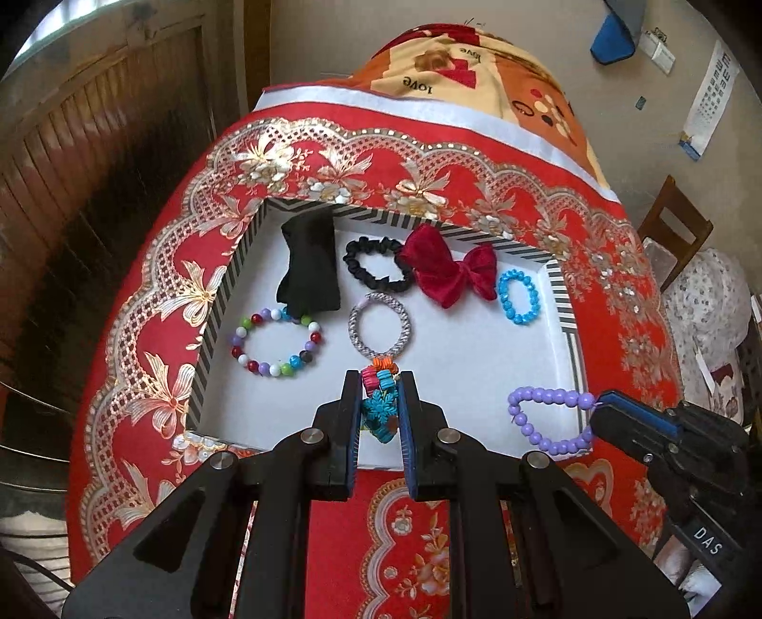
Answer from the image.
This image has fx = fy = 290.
(1) Which is closest to the camera between the red bow and the black cloth @ [308, 289]?
1) the black cloth
2) the red bow
Solution: 1
(2) How wide does the hand have to open to take the black scrunchie @ [363, 245]?
1) 5.8 cm
2) 11.0 cm
Solution: 1
(3) What's the z-distance of the white tray from the camera?
1) 113.5 cm
2) 53.9 cm
3) 25.6 cm
4) 238.9 cm
Solution: 3
